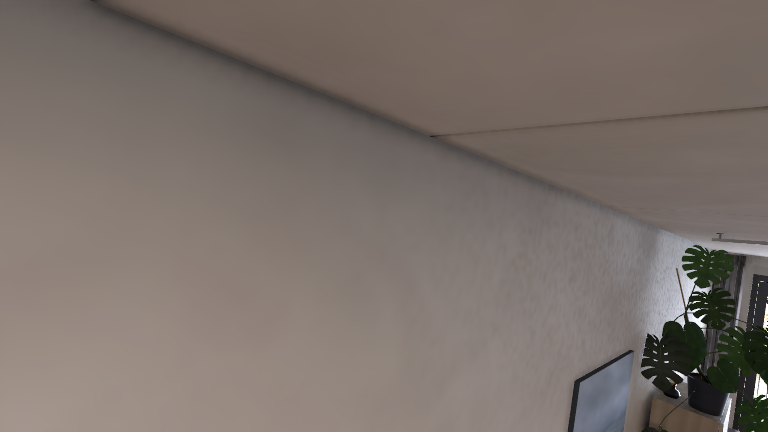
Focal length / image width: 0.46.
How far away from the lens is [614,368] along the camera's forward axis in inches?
73.43

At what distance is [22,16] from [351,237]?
0.479m

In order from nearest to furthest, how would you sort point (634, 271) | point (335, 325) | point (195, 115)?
point (195, 115) → point (335, 325) → point (634, 271)

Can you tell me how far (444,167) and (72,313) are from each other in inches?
26.29

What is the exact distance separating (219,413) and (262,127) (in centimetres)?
41.4

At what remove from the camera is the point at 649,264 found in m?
2.285

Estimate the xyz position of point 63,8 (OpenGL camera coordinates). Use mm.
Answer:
(-327, 212, -373)

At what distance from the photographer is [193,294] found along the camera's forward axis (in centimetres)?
48.3

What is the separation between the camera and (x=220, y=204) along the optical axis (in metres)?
0.495

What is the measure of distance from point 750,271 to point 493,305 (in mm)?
5824

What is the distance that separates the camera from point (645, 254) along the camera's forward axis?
2.188 m

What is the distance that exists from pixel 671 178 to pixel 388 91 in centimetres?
73.9

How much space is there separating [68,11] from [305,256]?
403 millimetres

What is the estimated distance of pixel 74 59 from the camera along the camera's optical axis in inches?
15.03

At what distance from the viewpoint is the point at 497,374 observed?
107.2 cm

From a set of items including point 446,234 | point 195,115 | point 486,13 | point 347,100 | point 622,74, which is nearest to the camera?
point 486,13

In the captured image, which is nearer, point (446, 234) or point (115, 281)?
point (115, 281)

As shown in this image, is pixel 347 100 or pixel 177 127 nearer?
pixel 177 127

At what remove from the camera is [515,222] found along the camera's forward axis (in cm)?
106.0

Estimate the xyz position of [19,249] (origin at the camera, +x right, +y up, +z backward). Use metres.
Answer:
(-0.367, -0.034, -0.367)

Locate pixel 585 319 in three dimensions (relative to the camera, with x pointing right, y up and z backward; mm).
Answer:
(861, -442, -1558)

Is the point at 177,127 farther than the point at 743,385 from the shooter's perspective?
No

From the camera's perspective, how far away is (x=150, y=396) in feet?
1.507
